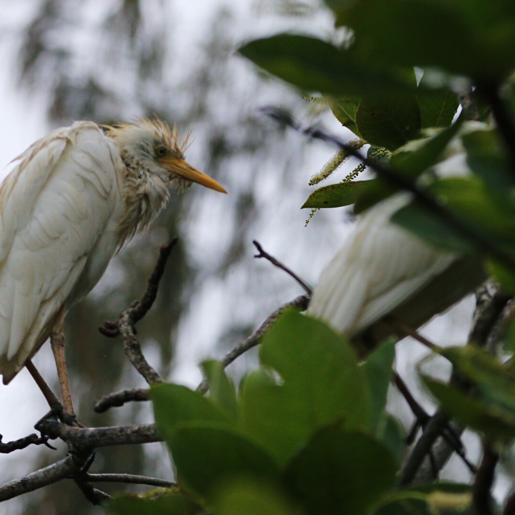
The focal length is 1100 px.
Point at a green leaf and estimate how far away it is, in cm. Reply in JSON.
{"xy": [320, 67], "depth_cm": 87.5}
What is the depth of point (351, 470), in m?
0.924
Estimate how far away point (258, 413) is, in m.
0.951
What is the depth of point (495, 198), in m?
0.905
